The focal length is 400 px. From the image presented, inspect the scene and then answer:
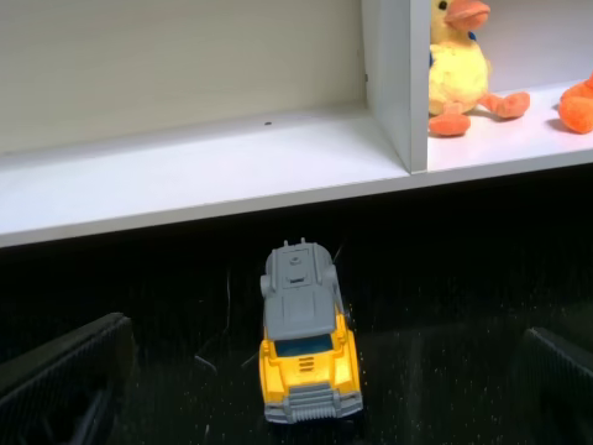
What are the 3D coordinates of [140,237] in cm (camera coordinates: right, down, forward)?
(-18.0, 1.8, 46.4)

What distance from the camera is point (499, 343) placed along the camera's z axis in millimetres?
271

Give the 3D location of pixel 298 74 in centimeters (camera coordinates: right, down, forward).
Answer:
(0.2, -16.2, 43.8)

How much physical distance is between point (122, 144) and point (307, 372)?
343 millimetres

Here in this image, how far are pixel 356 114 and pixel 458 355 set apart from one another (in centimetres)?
25.7

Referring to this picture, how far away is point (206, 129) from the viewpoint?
0.446 m

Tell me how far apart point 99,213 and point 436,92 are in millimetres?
296

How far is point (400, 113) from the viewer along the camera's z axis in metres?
0.292

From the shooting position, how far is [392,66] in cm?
29.9

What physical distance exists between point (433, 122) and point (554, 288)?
0.161 metres

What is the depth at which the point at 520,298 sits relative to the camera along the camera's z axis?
0.301 m

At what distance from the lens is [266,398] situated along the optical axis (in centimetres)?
22.3

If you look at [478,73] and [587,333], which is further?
[478,73]

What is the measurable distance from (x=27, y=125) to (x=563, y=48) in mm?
591

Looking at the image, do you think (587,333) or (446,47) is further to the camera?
(446,47)

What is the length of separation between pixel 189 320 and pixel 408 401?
7.23 inches

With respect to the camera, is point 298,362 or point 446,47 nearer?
point 298,362

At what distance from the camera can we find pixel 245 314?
33.2 centimetres

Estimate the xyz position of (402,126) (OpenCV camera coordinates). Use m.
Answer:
(0.079, -0.072, 0.298)

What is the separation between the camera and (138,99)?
0.450 m

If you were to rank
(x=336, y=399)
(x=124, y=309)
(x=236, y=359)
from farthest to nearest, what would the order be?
(x=124, y=309) > (x=236, y=359) > (x=336, y=399)

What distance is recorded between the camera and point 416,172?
0.292 m

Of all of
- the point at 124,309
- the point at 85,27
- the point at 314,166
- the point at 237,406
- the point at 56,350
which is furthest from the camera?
the point at 85,27
